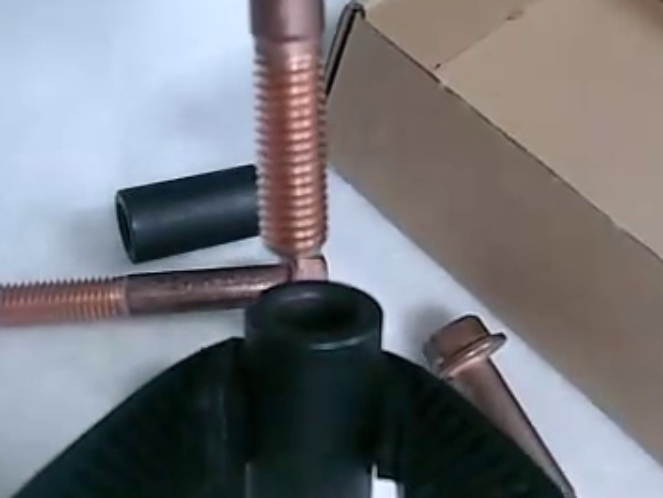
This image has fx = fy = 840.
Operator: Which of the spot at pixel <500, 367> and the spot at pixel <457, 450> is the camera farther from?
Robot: spot at pixel <500, 367>
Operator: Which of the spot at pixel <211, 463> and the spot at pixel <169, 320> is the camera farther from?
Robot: spot at pixel <169, 320>
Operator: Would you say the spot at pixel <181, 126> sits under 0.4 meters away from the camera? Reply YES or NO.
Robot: YES
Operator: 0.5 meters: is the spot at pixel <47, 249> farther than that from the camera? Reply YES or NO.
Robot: NO
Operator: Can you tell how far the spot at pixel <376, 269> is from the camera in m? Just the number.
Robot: 0.239
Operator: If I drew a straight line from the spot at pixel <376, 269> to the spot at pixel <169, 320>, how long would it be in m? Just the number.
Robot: 0.060
